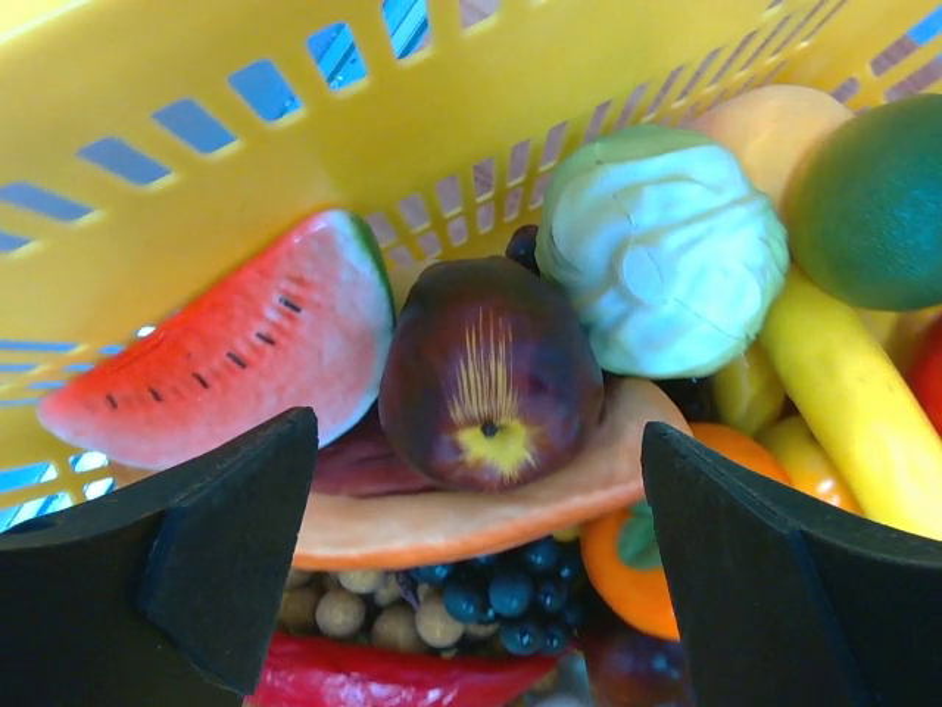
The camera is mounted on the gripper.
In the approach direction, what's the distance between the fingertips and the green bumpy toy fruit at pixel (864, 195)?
Around 0.09 meters forward.
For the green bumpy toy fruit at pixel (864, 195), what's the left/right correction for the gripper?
Best guess: 0.13 meters right.
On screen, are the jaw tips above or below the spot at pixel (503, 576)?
The jaw tips appear above the spot at pixel (503, 576) in the camera image.
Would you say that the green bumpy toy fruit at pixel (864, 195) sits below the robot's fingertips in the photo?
No.
